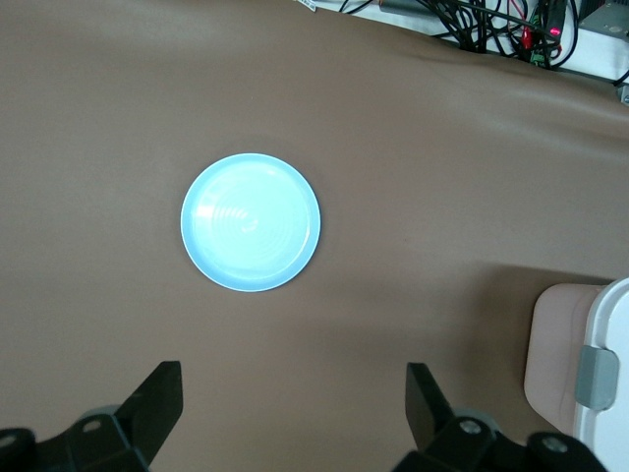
Does the blue plate measure less than 29 cm from side to side? Yes or no?
Answer: Yes
Could you figure out which of the blue plate and the white lidded box is farther away?
Answer: The blue plate
